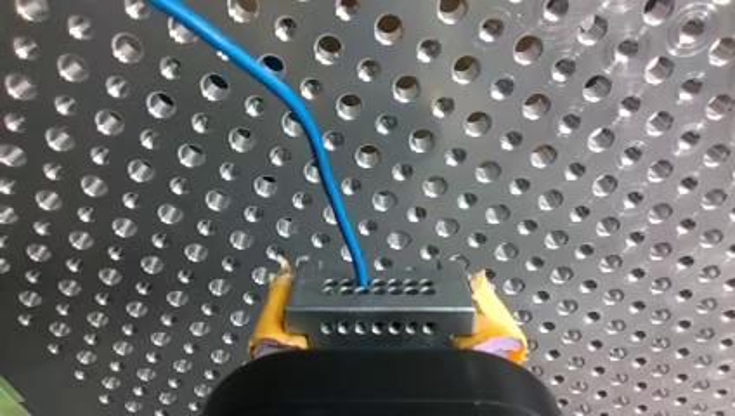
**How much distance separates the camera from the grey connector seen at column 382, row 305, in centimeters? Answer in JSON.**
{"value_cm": 11.5}

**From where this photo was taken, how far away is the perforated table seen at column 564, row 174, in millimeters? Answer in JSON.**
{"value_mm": 194}

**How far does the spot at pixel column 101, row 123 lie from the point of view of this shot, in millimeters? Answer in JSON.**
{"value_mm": 180}

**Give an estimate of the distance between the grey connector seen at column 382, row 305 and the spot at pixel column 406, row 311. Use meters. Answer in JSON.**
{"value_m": 0.005}

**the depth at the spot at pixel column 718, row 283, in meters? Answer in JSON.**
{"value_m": 0.227}

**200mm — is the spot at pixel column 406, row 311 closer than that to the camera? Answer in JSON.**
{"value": true}

